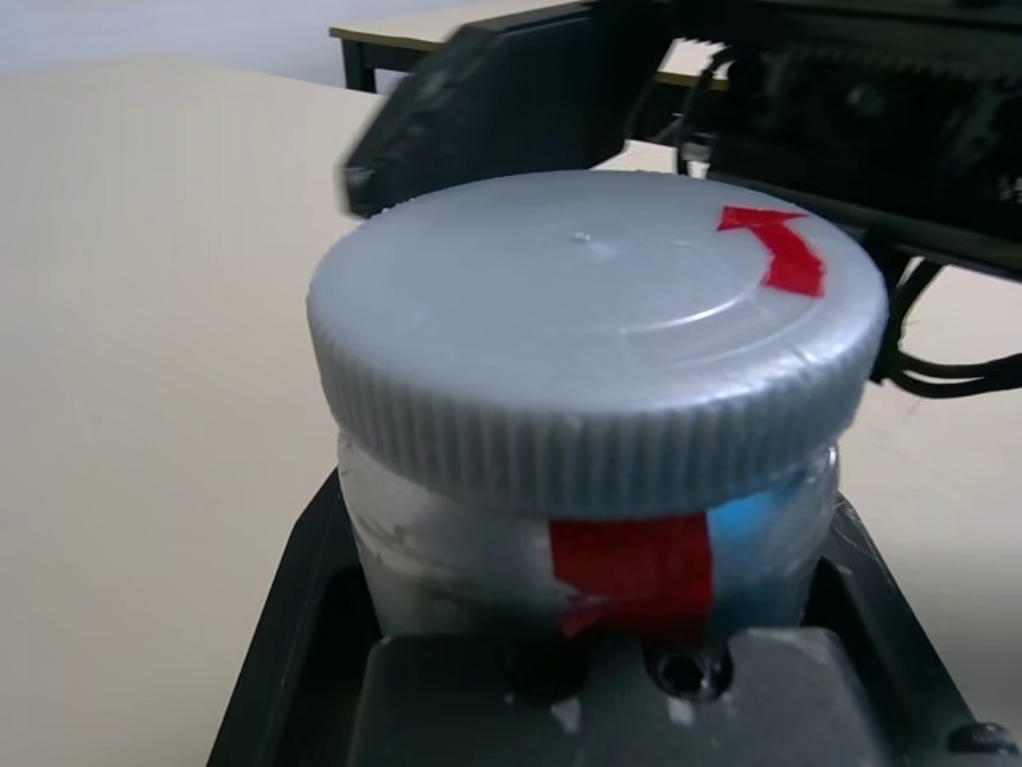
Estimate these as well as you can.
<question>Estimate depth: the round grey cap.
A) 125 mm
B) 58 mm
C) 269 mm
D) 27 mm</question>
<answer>B</answer>
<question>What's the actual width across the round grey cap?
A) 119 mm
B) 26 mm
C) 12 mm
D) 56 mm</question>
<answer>D</answer>
